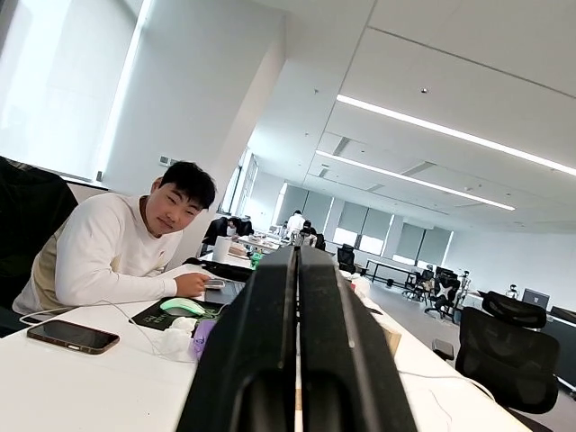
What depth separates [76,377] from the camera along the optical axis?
44.0 cm

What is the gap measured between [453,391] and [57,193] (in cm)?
155.9

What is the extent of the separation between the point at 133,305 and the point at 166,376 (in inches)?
13.57

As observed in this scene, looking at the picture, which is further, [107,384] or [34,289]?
[34,289]

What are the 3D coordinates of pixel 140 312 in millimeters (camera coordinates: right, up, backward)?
(-411, -206, -734)

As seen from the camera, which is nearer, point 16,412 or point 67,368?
point 16,412

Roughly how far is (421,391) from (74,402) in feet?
2.51

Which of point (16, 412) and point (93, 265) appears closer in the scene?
point (16, 412)

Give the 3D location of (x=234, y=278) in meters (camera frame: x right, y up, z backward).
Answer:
(-0.295, -0.212, -1.347)

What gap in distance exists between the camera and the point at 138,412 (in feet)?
1.34

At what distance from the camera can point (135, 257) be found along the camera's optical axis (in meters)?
0.90

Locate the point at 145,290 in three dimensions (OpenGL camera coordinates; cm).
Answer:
(-44.2, -16.2, -81.2)

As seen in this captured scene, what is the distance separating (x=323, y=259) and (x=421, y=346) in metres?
1.26

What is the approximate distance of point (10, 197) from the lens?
0.94m

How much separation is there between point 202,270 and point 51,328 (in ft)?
2.69

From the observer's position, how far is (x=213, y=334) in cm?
6.3

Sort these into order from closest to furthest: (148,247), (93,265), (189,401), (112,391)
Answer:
(189,401) < (112,391) < (93,265) < (148,247)

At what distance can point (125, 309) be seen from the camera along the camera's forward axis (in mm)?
738

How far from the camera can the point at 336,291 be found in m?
0.07

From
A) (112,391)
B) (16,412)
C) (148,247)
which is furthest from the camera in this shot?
(148,247)

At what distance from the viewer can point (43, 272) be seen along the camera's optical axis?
816 millimetres

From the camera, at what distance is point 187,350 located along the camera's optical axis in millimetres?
615

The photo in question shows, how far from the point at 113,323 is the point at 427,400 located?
0.80m
